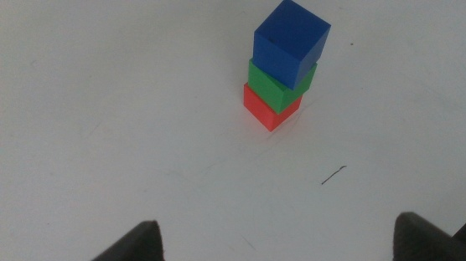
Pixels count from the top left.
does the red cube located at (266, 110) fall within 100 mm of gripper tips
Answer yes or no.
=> no
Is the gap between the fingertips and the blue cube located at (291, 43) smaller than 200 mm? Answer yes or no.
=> no
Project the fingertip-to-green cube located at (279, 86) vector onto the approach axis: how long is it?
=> 251 mm
